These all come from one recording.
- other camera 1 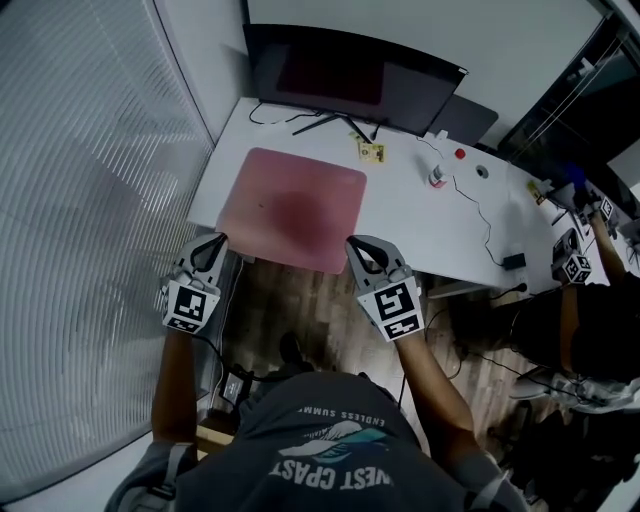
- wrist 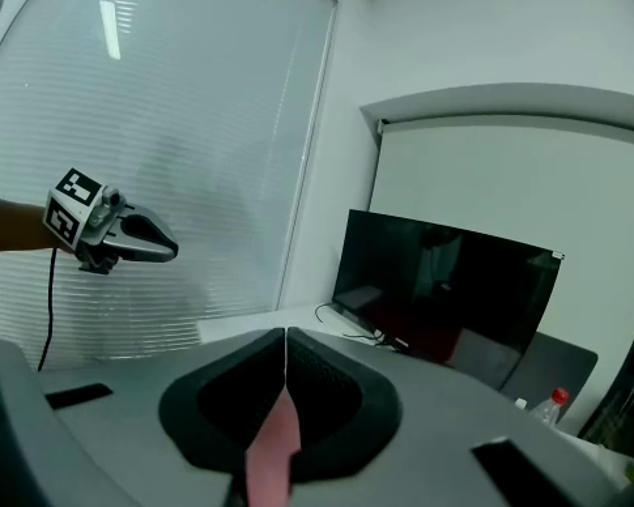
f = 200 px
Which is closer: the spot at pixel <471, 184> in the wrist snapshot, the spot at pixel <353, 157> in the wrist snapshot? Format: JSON {"value": "spot at pixel <471, 184> in the wrist snapshot"}
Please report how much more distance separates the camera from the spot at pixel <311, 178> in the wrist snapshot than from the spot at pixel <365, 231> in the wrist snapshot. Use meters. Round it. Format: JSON {"value_m": 0.12}
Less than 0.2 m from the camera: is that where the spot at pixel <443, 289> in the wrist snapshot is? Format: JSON {"value": false}
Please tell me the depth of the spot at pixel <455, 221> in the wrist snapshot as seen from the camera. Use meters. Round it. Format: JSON {"value_m": 0.72}
